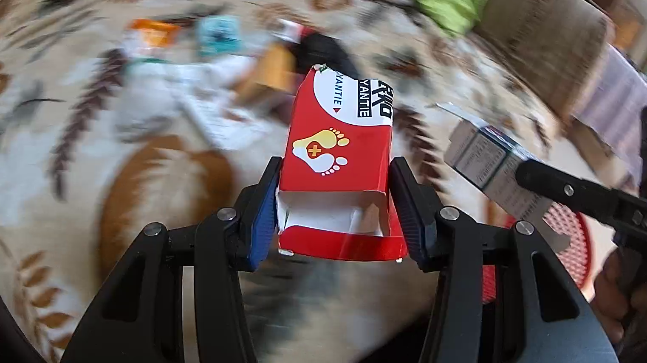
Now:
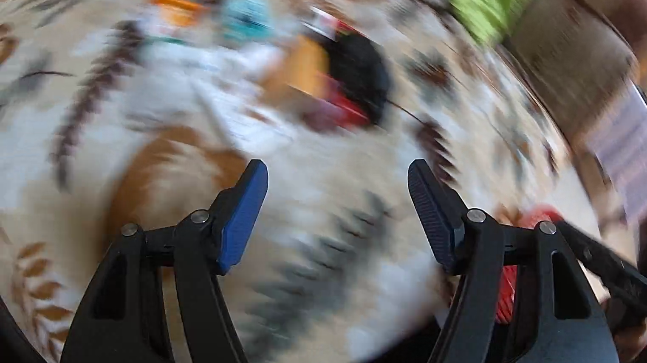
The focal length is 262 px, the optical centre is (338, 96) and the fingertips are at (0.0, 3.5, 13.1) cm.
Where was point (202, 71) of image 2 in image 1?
[182, 84]
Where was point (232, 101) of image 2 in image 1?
[211, 107]
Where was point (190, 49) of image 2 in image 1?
[169, 66]
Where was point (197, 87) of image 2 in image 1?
[178, 98]
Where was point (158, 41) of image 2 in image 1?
[140, 61]
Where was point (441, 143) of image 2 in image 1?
[419, 127]
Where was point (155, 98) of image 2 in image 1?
[141, 109]
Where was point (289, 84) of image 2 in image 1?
[259, 82]
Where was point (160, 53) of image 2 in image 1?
[142, 70]
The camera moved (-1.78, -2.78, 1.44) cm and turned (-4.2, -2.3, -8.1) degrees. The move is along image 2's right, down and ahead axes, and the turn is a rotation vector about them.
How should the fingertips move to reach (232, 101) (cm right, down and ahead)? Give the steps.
Same point in image 1: (211, 107)
Lens distortion: small
Without the rotation = (211, 107) rotated by (4.2, 2.3, 8.1) degrees = (225, 71)
Shift in y = 71 - 101 = -30 px
Pixels from centre = 71 - 96 = -25 px
Depth = (focal length * move down - pixels from centre * move ahead) / shift = (262 * (-2.78) - (-25) * 1.44) / (-30) = (-728.36 - (-36)) / (-30) = -692.36 / (-30) = 23.1 cm
Right of the camera: about -9.9 cm
Down from the camera: about 0.5 cm
From the fingertips = (right, down, depth) - fingertips = (-9.9, 0.5, 23.1) - (0.0, 3.5, 13.1) = (-9.9, -3.0, 10.0) cm
Between the fingers? no
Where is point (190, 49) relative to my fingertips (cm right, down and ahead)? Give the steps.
Same point in image 1: (169, 66)
Lens distortion: too large to triangulate
Depth by eye: about 23.2 cm
Right of the camera: about -15.1 cm
Down from the camera: about -4.7 cm
From the fingertips = (right, down, depth) - fingertips = (-15.1, -4.7, 23.2) - (0.0, 3.5, 13.1) = (-15.1, -8.2, 10.1) cm
Between the fingers? no
